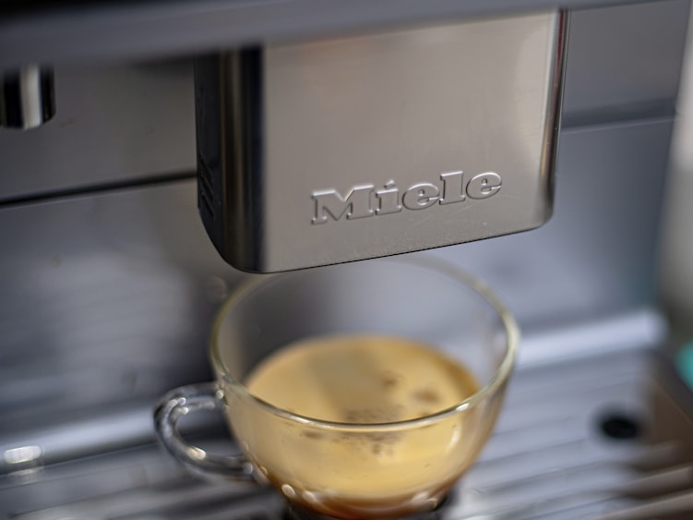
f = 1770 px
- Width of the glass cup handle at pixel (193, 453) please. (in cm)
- 2.0 centimeters.
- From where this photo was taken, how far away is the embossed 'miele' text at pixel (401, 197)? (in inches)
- 17.8 inches.
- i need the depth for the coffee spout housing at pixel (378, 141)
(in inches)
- 17.5 inches.
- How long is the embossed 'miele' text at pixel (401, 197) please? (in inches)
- 1.9 inches.
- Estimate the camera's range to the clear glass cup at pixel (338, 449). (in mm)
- 487 millimeters.
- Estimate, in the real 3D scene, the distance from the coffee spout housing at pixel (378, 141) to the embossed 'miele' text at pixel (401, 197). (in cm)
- 1.7 centimeters.
